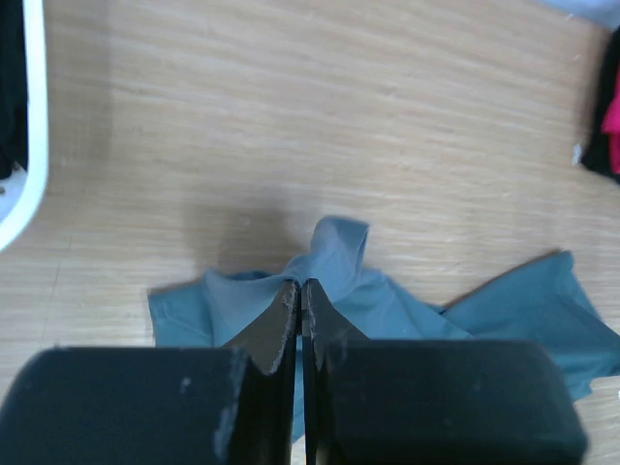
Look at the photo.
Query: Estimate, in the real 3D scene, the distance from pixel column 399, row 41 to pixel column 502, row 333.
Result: 36.5 cm
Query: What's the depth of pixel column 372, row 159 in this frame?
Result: 41.4 cm
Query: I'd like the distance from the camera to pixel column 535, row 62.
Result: 49.9 cm
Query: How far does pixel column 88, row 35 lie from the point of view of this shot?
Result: 31.4 cm
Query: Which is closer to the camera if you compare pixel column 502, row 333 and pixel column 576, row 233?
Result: pixel column 502, row 333
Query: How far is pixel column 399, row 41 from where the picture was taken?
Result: 42.3 cm
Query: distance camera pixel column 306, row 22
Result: 38.3 cm
